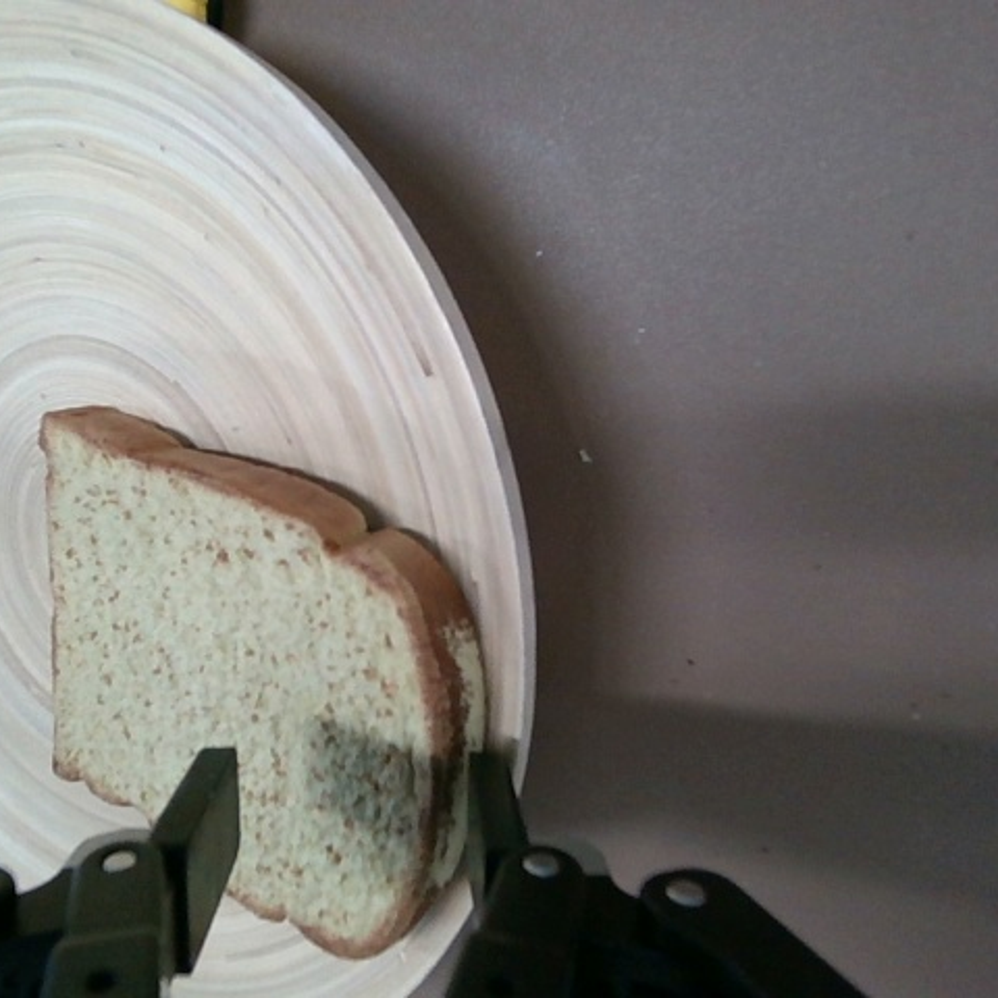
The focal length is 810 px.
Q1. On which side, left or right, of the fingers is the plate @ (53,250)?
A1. Left.

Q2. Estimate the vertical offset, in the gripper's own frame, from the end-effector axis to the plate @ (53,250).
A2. Up 124 mm.

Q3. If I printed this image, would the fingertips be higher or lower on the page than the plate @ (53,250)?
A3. Lower.

